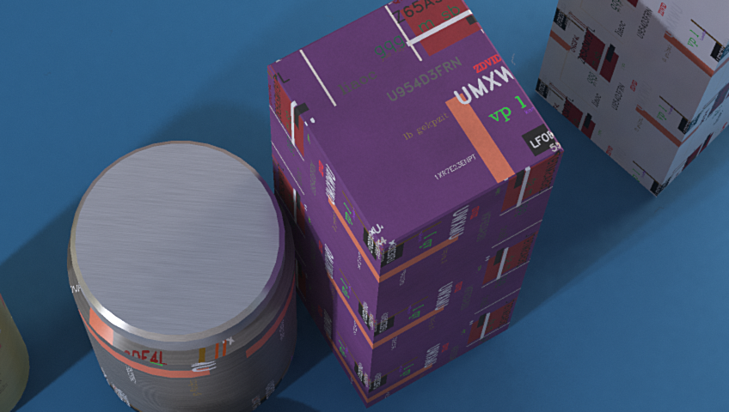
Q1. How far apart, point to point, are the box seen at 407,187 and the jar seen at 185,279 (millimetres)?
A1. 110 mm.

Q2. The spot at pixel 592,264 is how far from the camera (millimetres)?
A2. 823 mm.

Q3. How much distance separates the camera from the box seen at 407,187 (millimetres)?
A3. 620 mm.

